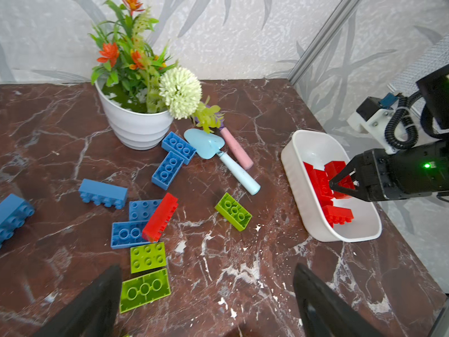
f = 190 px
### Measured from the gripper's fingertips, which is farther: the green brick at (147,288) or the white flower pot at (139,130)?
the white flower pot

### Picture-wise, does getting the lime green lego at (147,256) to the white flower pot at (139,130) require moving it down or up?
up

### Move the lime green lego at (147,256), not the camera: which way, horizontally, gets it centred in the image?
right

